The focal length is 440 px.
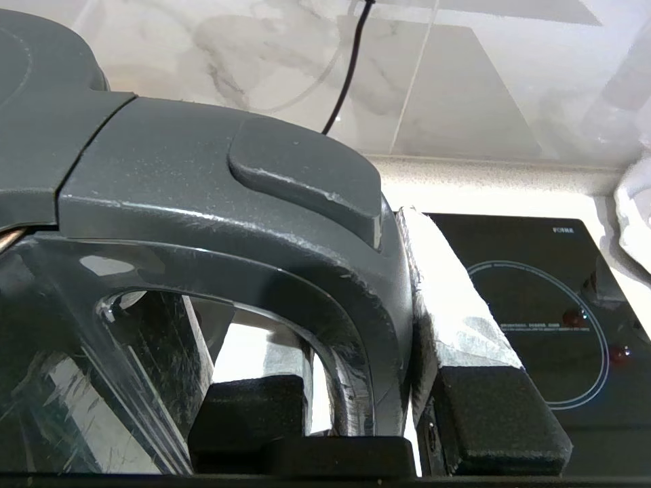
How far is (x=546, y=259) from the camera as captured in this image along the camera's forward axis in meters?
0.59

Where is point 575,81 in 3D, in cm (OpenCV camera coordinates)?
(30.9, -20.1, 55.0)

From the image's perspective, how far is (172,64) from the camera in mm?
476

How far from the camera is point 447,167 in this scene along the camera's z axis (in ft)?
2.09

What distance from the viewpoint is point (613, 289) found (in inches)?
22.46

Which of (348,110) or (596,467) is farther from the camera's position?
(348,110)

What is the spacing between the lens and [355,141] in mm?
584

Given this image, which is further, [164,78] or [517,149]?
[517,149]

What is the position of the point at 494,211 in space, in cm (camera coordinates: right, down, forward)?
(24.4, -4.6, 64.0)

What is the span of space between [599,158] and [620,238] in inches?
5.38

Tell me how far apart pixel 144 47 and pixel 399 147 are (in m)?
0.33

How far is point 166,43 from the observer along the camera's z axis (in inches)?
18.02

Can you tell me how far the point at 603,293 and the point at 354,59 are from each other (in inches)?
16.78

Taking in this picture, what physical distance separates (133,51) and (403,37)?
29.0 centimetres

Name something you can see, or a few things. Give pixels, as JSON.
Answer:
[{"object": "electric kettle", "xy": [82, 223]}]

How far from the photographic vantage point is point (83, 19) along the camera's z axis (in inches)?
16.94

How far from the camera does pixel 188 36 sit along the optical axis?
456 mm
